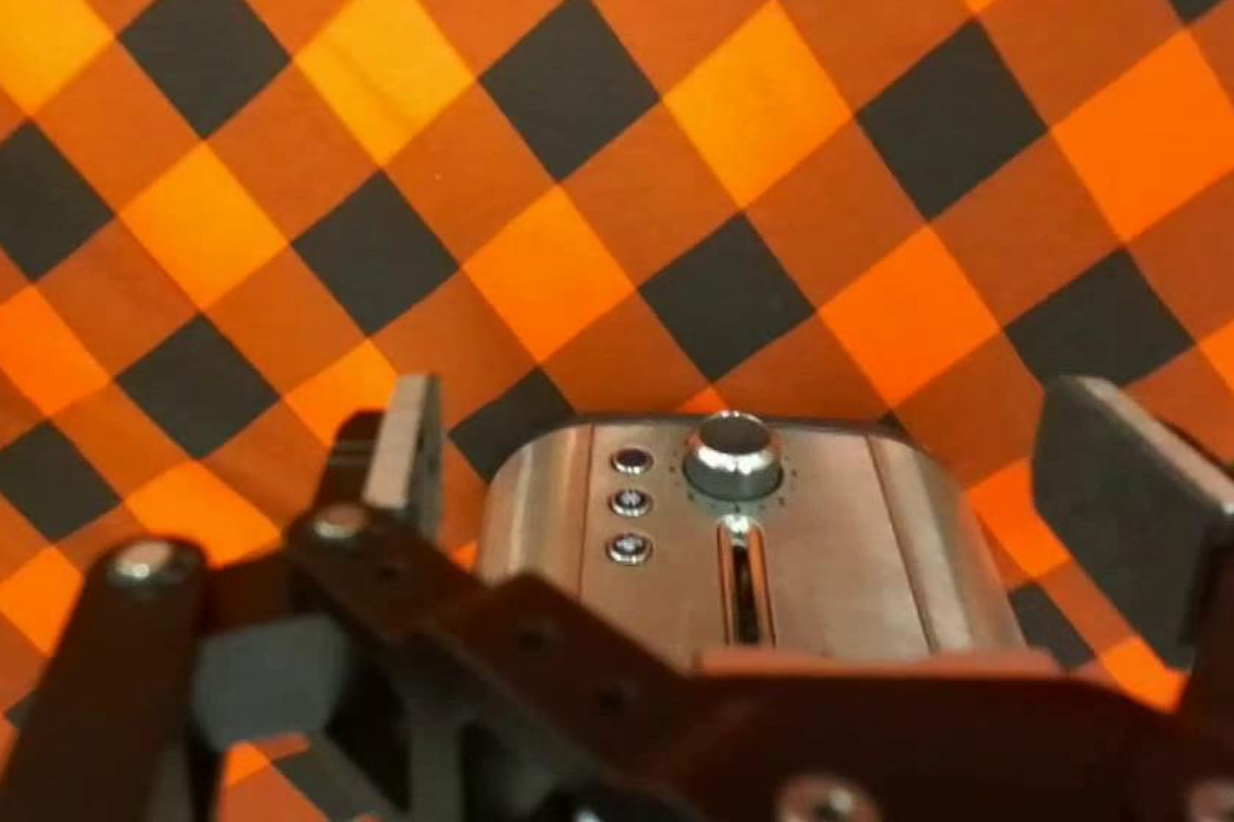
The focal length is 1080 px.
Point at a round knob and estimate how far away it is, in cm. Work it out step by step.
Pixel: (736, 471)
Opposite edges: (686, 456), (780, 456)
Apparent size = 780 - 686 = 94 px
Actual size ≈ 2.4 cm
Depth = focal length × actual size / apparent size = 1080 × 2.4 / 94 = 27.6 cm
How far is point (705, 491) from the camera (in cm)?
27.7
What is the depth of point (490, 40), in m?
0.31
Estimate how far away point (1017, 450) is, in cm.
33.2
